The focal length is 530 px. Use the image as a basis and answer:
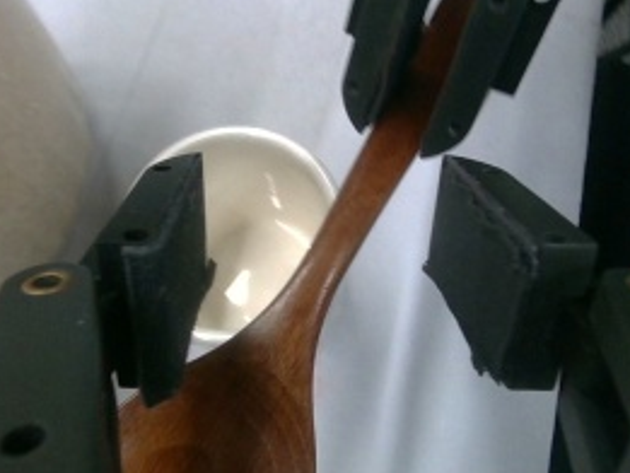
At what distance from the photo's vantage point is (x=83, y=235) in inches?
8.64

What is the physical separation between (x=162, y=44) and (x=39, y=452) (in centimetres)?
23.8

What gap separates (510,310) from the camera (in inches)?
3.34

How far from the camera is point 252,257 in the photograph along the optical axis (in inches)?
8.26

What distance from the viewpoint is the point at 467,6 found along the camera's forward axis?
0.147 meters

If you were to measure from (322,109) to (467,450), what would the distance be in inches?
5.83

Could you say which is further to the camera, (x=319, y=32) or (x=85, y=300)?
(x=319, y=32)

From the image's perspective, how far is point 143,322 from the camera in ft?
0.254

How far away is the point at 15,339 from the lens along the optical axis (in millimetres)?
60

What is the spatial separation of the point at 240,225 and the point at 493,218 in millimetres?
131

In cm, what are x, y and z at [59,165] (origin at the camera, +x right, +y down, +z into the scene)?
(-9.2, -2.6, 18.3)

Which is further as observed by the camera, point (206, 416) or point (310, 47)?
point (310, 47)

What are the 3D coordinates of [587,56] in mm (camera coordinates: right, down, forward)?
(118, -78, 235)

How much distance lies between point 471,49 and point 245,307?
0.418 feet

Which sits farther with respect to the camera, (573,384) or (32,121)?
(32,121)

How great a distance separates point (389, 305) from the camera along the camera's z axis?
0.204 m

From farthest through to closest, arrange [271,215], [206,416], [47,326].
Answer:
1. [271,215]
2. [206,416]
3. [47,326]

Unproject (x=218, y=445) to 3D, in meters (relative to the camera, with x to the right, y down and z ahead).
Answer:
(-0.016, 0.034, 0.084)

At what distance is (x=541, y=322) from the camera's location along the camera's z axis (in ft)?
0.275

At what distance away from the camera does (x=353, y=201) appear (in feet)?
0.401

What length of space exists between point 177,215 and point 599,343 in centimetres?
6.6

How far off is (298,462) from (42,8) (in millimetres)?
271

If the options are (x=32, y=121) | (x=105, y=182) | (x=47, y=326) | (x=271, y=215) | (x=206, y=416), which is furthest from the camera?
(x=105, y=182)
